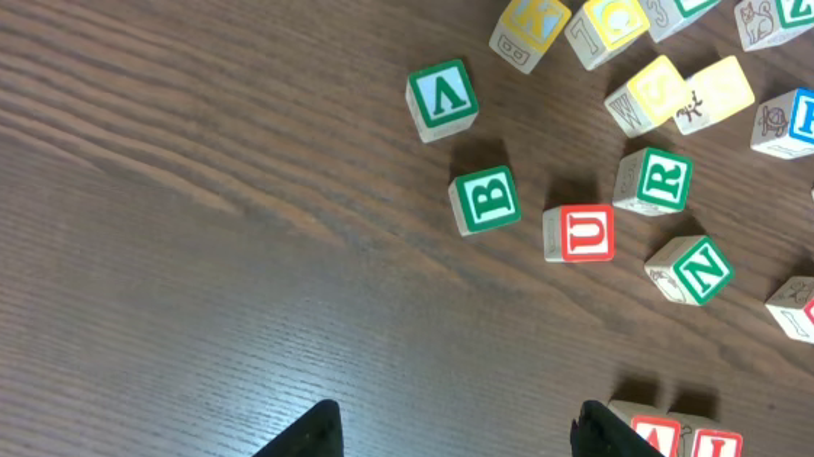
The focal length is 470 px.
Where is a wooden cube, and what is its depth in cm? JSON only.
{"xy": [578, 234], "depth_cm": 25.4}
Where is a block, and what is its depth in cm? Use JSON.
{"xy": [688, 269], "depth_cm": 26.2}
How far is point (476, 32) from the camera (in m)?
0.28
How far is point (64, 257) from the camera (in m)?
0.25
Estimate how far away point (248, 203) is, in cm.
26.0
